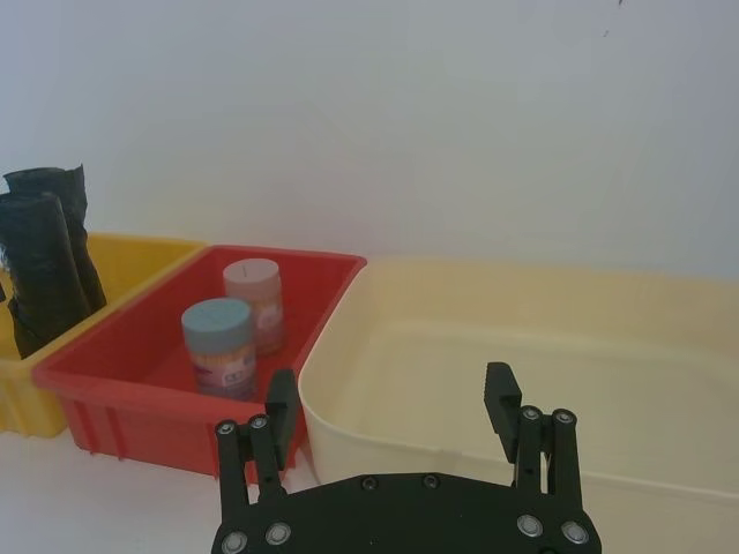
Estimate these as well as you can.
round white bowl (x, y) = not found
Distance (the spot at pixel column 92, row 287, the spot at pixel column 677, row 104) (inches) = 20.6
